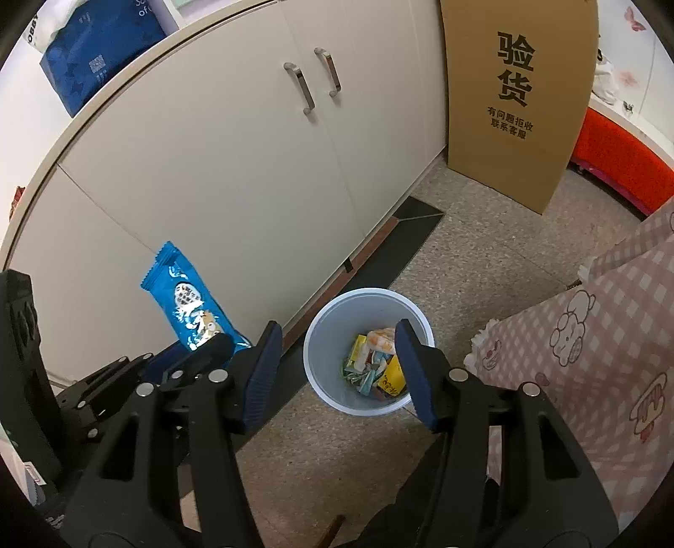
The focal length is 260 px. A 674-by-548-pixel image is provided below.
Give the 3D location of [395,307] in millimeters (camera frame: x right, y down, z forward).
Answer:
(114, 98, 514)

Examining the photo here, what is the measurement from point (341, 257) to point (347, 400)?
0.395 meters

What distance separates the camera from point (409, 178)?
2.637 ft

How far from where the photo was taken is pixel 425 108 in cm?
65.4

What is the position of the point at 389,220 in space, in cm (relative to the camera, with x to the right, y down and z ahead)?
(17.3, -13.3, 87.5)

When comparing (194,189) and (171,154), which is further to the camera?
(194,189)

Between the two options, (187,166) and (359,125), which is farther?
(359,125)

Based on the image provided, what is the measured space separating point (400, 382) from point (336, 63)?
68.2cm

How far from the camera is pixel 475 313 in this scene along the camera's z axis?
2.154 ft

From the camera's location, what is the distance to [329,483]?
52.2 cm

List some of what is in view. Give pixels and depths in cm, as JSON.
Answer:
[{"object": "bin", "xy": [367, 350], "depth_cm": 62.9}]

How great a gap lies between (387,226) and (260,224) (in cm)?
51.1

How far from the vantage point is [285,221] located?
50.9cm

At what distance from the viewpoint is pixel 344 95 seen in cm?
43.6

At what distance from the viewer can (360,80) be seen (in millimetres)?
437

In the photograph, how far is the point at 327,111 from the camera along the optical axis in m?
0.431

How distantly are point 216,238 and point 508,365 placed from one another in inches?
20.06
